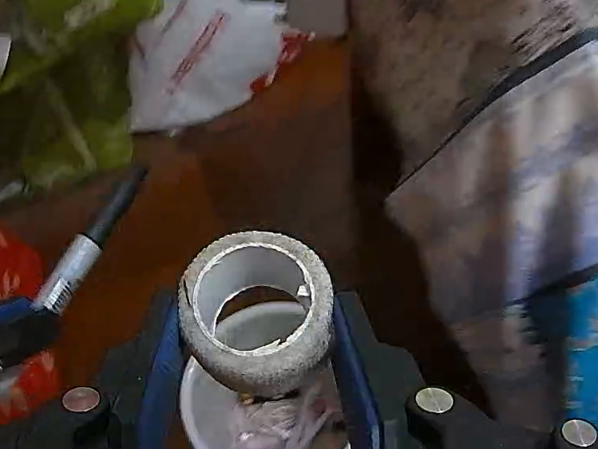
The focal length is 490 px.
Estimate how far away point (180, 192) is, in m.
0.81
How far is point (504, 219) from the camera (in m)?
0.25
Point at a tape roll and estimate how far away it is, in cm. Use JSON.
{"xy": [244, 261], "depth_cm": 12.2}
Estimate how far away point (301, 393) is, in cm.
56.9
